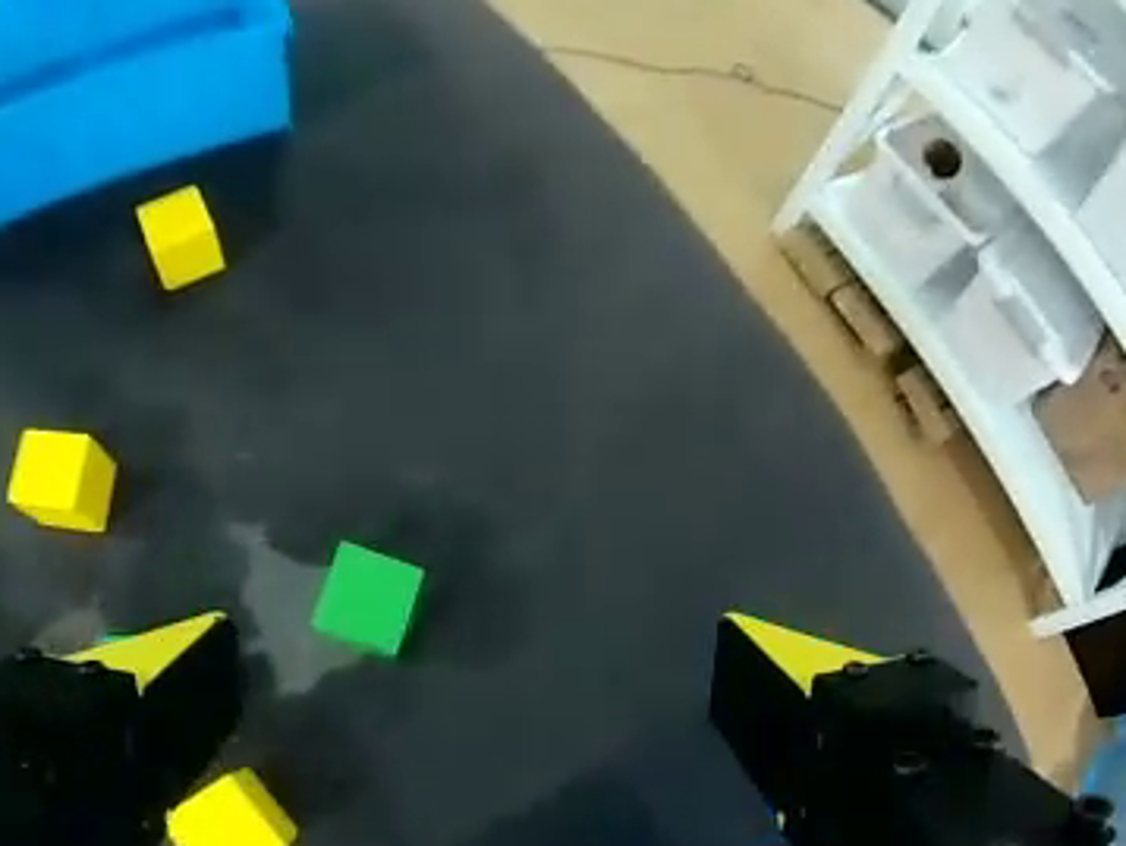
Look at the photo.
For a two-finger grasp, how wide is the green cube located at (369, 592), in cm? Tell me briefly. The width of the green cube located at (369, 592) is 3.1 cm.
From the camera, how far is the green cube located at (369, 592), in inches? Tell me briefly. From the lens, the green cube located at (369, 592) is about 8.0 in away.
